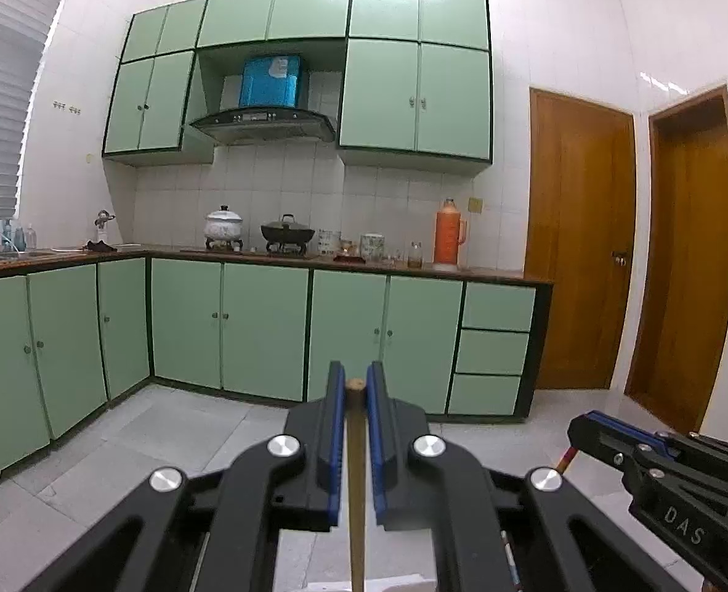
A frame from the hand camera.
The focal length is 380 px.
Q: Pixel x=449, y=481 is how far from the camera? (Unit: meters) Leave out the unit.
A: 0.066
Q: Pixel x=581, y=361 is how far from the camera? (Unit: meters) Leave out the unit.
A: 2.365
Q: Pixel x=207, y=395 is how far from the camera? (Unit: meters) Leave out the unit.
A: 1.947
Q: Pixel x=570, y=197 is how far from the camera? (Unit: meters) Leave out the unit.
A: 2.191
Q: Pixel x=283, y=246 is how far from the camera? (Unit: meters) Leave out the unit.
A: 2.069
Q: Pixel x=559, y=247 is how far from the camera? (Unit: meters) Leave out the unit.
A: 2.249
